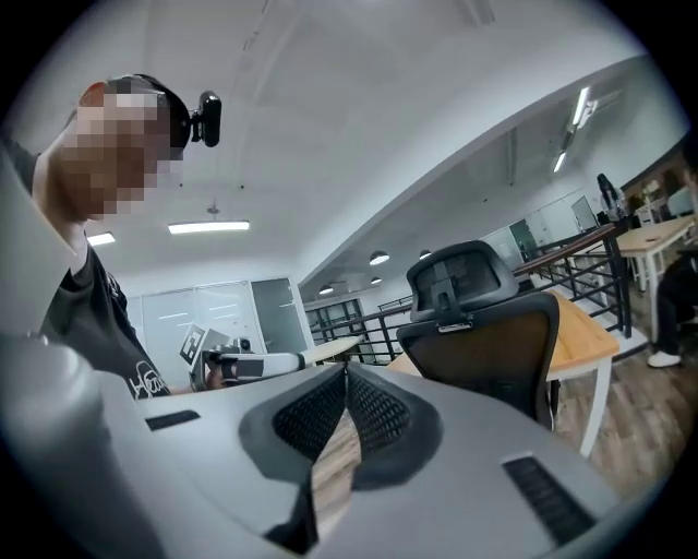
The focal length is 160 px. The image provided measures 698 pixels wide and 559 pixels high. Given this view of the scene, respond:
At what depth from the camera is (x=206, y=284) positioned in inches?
99.52

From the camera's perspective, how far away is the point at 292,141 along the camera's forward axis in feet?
6.365

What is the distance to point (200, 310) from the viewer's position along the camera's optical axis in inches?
92.05

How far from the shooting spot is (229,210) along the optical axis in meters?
2.595

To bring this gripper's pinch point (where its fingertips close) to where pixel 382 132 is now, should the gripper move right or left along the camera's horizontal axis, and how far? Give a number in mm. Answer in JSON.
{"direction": "right", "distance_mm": 453}

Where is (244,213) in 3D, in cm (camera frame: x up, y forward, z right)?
(135.5, 283.0, -204.5)

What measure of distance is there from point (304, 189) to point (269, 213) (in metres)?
0.897

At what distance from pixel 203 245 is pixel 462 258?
394.2 centimetres

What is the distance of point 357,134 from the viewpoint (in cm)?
200.1

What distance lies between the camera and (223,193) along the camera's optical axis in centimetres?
225.4

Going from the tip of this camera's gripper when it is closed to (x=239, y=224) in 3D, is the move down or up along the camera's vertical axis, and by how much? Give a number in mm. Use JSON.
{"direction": "up", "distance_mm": 897}

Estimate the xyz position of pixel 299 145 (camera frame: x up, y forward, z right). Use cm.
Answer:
(207.2, 204.3, -73.9)

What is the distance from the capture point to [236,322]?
268.9 cm

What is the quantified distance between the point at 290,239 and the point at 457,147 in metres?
3.714

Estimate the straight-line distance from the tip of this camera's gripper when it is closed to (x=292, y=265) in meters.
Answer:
3.946

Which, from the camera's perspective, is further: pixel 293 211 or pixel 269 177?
pixel 293 211

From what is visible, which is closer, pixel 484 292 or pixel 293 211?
pixel 484 292

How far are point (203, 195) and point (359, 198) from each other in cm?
263.5

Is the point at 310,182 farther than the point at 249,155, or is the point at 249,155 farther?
the point at 310,182

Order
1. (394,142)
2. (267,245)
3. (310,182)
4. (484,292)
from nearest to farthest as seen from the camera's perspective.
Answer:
(484,292)
(394,142)
(310,182)
(267,245)

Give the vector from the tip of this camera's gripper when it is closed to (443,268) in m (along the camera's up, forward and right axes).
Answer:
(0.092, 0.327, 0.280)

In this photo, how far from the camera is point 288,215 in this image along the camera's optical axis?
3.386 meters

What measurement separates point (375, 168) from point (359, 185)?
0.334 m

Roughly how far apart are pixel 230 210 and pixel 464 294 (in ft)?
11.970

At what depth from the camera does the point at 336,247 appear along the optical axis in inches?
102.09

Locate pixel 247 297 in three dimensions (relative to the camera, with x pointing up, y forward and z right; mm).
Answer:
(-315, 2967, -1998)

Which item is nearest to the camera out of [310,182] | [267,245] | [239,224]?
[239,224]
